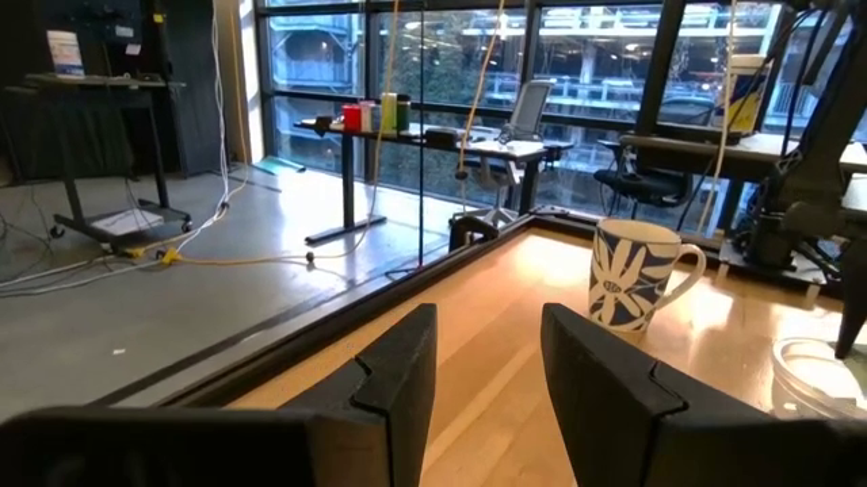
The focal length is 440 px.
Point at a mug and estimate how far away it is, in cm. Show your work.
Position in the image: (640, 249)
Edges: (592, 272), (697, 282)
Apparent size = sqrt((697 - 592)**2 + (282 - 272)**2) = 105 px
Actual size ~ 11.4 cm
Depth = focal length * actual size / apparent size = 440 * 11.4 / 105 = 47.8 cm
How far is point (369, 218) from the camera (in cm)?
327.8
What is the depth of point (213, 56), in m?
4.08
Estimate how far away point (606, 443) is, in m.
0.07
